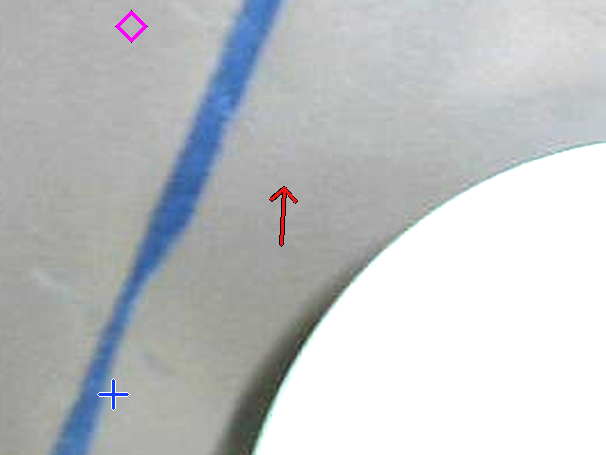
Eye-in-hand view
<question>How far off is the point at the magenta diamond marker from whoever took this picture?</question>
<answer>~271 millimetres.</answer>
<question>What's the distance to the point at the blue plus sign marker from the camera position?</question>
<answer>~267 millimetres.</answer>
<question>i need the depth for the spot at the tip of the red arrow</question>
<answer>~275 millimetres.</answer>
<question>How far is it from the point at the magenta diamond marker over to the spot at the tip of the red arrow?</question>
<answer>~58 millimetres.</answer>
